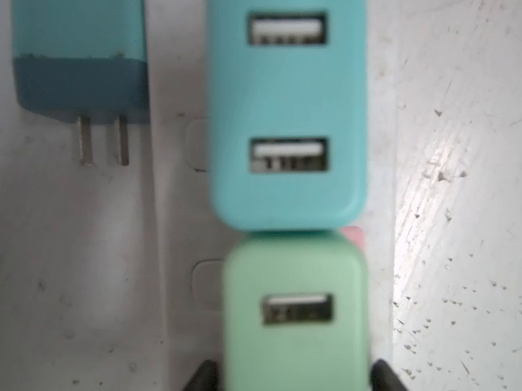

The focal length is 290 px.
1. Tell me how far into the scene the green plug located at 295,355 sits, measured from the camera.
49 millimetres
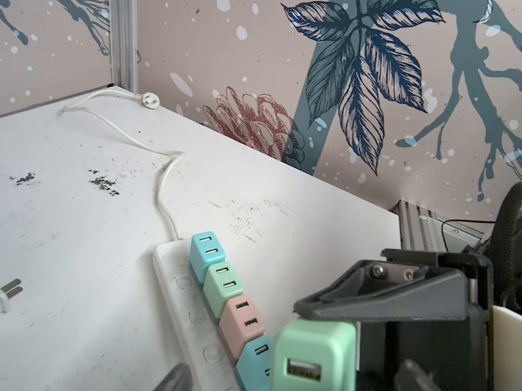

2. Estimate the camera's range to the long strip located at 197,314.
306 millimetres
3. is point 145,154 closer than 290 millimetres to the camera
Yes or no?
no
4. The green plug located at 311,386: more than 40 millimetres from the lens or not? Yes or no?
yes
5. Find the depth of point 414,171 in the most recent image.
619 millimetres
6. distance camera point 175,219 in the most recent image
445 millimetres
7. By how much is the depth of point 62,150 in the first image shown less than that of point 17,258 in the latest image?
219 millimetres
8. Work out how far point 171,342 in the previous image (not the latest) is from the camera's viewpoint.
97 millimetres
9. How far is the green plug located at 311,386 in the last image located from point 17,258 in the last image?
375 millimetres
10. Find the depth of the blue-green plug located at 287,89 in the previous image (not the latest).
45 millimetres
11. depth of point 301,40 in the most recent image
576 millimetres
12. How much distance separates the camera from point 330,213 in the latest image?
558 millimetres
